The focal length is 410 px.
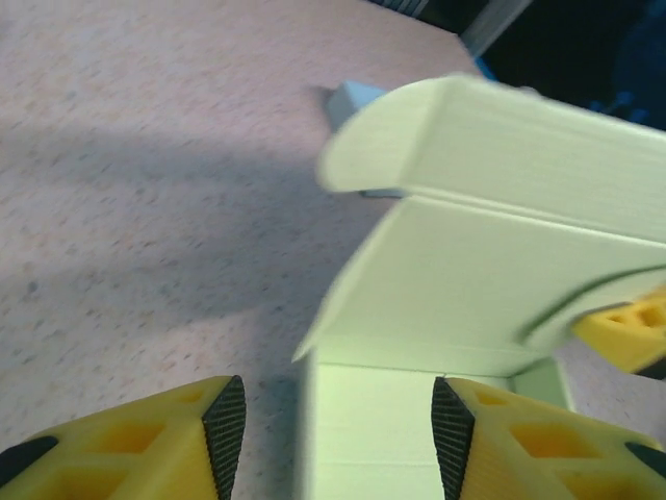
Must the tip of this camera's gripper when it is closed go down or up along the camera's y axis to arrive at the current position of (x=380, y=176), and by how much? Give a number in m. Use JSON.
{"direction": "up", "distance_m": 0.056}

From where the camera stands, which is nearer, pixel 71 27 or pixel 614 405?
pixel 71 27

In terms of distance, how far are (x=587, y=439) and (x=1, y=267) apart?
0.816ft

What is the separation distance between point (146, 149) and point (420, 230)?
218 millimetres

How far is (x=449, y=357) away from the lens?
242 mm

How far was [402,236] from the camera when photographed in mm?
151

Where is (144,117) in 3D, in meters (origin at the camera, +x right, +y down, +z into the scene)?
(-0.137, -0.096, 0.293)

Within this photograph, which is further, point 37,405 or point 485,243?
point 37,405

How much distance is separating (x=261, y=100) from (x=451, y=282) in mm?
273

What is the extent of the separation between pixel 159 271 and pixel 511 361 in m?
0.221

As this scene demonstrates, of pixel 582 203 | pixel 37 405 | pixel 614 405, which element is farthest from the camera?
pixel 614 405

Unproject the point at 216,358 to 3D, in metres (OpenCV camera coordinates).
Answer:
(-0.067, 0.063, 0.234)

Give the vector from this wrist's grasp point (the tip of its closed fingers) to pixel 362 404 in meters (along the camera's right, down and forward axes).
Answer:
(0.017, 0.059, 0.150)

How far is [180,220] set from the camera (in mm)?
266

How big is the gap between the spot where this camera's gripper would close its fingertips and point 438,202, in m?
0.075

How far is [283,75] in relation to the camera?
410 mm

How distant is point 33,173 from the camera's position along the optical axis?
23.2 cm

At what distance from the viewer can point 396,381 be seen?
0.838 feet

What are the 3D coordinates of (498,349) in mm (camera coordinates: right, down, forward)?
(96, 58, 233)

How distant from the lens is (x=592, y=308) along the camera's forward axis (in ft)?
0.634

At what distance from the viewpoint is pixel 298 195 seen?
0.335 metres

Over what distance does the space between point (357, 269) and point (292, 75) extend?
1.054ft

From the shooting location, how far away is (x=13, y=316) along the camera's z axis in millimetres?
193

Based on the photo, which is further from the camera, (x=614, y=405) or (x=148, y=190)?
(x=614, y=405)

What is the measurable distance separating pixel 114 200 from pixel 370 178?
194 millimetres

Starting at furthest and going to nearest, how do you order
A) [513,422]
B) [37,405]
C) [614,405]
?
1. [614,405]
2. [37,405]
3. [513,422]

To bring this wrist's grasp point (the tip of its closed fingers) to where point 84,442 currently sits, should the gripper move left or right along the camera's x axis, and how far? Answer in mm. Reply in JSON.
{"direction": "left", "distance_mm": 40}
